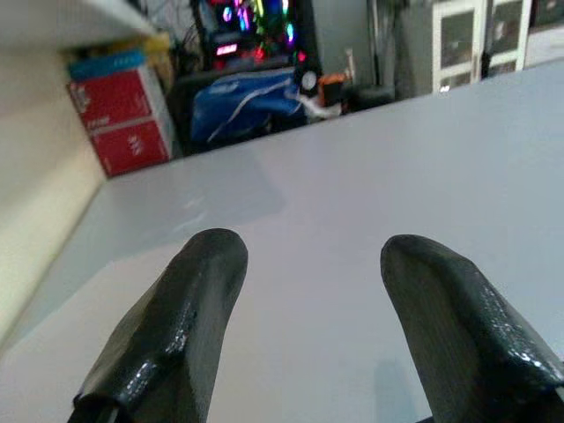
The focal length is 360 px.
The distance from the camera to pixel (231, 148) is eight hundred nineteen millimetres.
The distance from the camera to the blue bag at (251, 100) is eight hundred sixty millimetres.
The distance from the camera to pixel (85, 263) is four hundred fifty-six millimetres.
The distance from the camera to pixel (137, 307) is sixty-seven millimetres.
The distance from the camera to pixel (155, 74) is one thousand forty-four millimetres.
